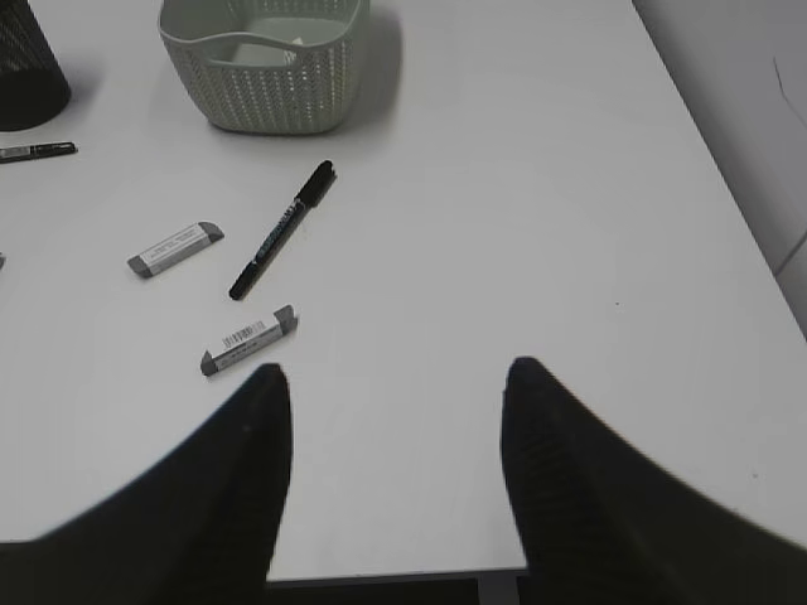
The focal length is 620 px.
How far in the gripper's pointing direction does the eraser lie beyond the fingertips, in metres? 0.230
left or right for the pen left
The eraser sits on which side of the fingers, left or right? left
